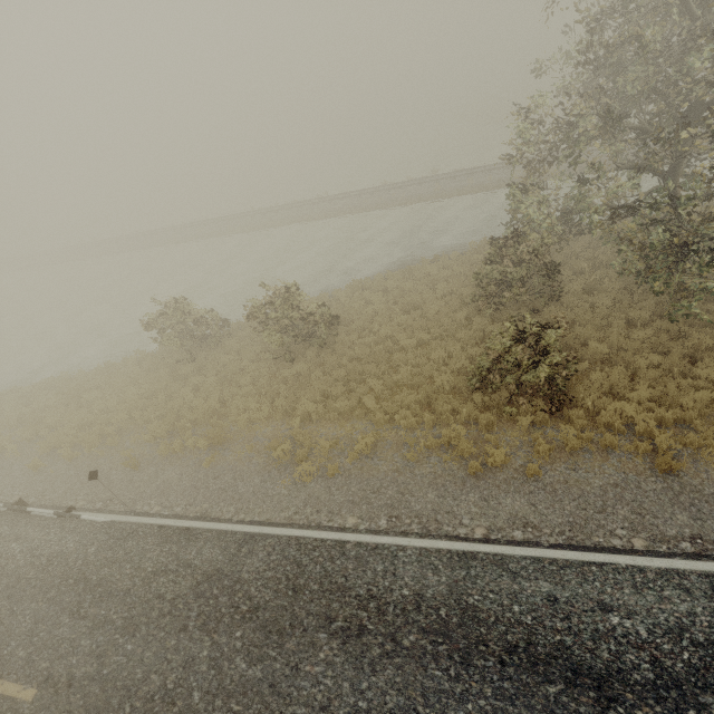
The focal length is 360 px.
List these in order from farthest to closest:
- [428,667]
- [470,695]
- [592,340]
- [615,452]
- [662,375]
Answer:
[592,340] → [662,375] → [615,452] → [428,667] → [470,695]

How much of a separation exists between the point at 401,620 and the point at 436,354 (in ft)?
26.3

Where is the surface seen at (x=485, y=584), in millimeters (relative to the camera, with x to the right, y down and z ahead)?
(2487, 4382, 6891)

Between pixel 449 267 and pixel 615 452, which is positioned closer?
pixel 615 452

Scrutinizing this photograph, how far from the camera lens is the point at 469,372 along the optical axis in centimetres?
1159

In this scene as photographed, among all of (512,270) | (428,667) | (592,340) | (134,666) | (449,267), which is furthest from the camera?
(449,267)

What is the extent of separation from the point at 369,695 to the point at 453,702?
1.36m

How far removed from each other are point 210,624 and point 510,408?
883 centimetres

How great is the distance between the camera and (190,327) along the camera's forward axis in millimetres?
16172

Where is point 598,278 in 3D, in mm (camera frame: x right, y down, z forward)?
(9689, -3155, 14320)

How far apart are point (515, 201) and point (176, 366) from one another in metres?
15.5

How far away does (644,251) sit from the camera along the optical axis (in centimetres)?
1016

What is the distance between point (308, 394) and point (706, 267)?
38.4ft

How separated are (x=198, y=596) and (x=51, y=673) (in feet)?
9.88

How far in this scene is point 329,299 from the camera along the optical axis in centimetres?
1847

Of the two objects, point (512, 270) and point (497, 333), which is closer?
point (497, 333)

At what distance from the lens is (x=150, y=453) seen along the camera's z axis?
40.4ft

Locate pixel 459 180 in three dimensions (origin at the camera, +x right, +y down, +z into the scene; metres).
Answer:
(8.53, -14.78, 29.84)

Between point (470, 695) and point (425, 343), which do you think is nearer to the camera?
point (470, 695)
